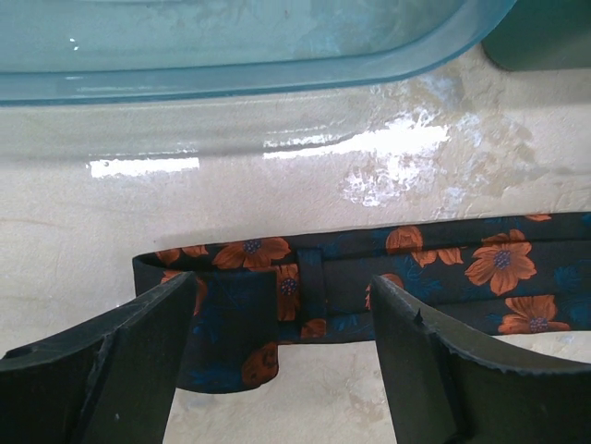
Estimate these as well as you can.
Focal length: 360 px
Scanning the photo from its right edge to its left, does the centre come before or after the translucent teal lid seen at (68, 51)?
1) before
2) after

1

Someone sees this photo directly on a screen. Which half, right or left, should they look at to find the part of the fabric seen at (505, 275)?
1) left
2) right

2

